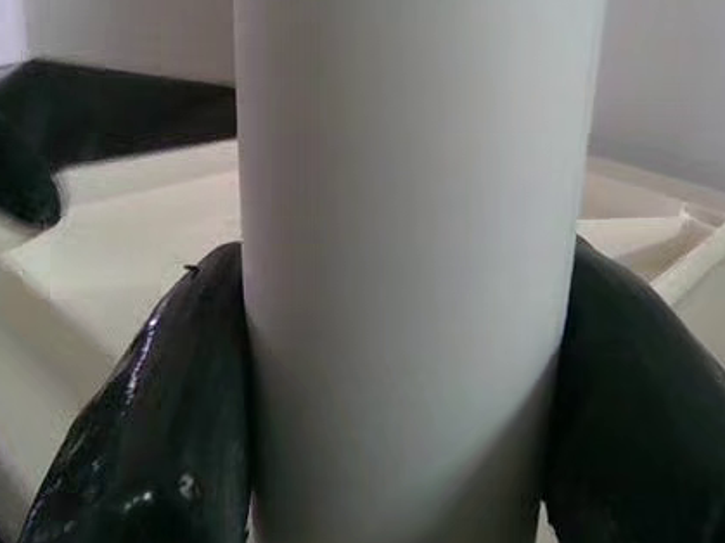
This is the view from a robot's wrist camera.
- In three-dimensional space, how far apart are the surface at (246, 320) and the surface at (338, 344)? (in meters) Answer in JSON.
- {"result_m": 0.013}
- Find the distance between the surface at (175, 422) and the camera. (in meters) Answer in JSON.
- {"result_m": 0.062}
- How far away from the viewer does the surface at (99, 447) sit? (in meters) Answer in JSON.
- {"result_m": 0.061}
- Tell me how far it is between the surface at (554, 331) and the surface at (99, 447). (in meters) Answer in JSON.
- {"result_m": 0.044}
- For the log: distance between the surface at (288, 168) and the surface at (173, 362)? (in meters) Answer in JSON.
- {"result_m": 0.021}
- Please report the distance between the lens and the surface at (554, 331). (in meters) Answer in JSON.
- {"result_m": 0.071}
